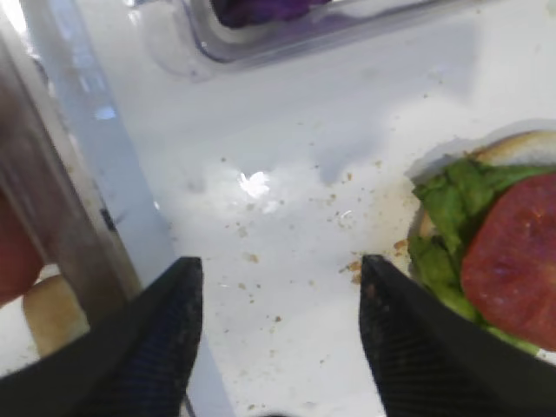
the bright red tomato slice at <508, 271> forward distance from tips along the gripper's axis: 33 millimetres
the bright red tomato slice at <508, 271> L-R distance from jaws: 84 millimetres to the right
